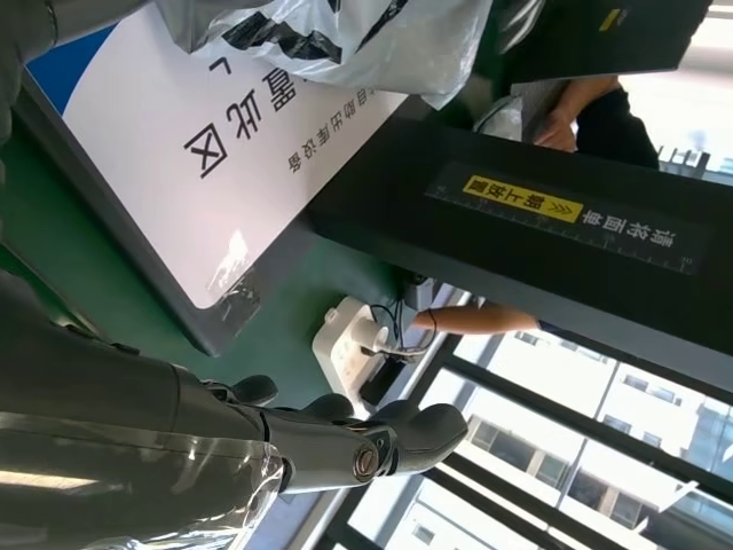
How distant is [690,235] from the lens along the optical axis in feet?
1.183

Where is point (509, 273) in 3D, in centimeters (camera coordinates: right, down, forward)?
(10.4, -0.1, 37.0)

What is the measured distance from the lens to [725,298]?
0.327 metres

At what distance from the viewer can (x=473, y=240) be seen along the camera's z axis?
1.293 ft

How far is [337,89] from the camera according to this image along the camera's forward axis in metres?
0.434

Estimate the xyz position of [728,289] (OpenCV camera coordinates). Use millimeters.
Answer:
(232, 9, 330)

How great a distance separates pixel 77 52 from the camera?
0.244 meters

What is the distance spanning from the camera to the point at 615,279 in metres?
0.352

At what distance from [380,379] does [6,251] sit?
1.684 feet

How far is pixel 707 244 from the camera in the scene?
0.354m

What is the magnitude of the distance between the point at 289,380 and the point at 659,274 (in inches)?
15.40

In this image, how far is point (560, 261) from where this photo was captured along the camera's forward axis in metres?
0.368

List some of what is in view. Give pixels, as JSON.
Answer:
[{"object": "mat", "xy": [192, 172]}, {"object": "package", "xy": [353, 39]}]
